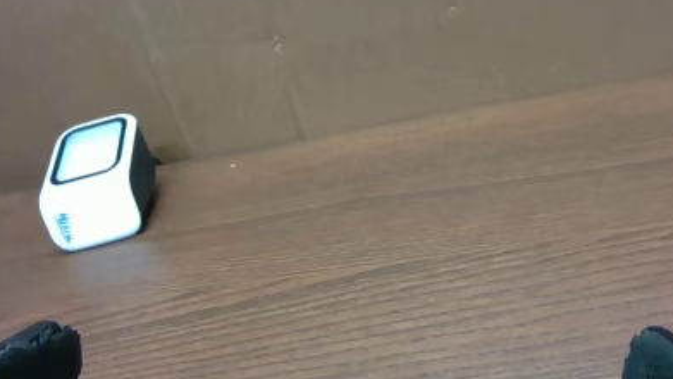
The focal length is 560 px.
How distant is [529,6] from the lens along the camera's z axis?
55.0cm

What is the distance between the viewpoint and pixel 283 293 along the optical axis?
42.1cm

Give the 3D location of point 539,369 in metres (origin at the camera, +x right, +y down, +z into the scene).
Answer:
(0.110, 0.097, 0.304)

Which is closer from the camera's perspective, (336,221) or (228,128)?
(336,221)

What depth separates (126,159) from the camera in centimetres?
55.8

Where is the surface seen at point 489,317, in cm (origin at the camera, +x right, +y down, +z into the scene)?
(9.5, 7.8, 34.5)

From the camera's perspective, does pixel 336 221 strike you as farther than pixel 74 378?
Yes

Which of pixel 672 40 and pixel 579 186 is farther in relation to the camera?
pixel 672 40

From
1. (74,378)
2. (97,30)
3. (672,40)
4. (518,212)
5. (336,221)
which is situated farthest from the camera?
(97,30)

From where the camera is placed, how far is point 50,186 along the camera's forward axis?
0.55 metres

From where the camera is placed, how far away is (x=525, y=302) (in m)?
0.35

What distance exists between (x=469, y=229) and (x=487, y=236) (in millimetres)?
17

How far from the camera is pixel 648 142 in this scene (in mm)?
463

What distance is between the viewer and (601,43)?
559 millimetres

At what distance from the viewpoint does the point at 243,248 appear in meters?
0.49

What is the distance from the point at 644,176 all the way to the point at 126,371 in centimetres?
40.7

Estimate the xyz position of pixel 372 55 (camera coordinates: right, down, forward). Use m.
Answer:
(0.040, -0.146, 0.600)

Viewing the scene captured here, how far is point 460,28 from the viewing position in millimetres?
572

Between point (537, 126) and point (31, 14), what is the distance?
22.37 inches

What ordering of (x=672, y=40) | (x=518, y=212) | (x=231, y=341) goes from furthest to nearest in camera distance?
(x=672, y=40) → (x=518, y=212) → (x=231, y=341)

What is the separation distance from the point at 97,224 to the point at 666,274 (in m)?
0.48

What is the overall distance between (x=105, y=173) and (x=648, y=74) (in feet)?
1.84

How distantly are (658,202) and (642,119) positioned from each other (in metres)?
0.14
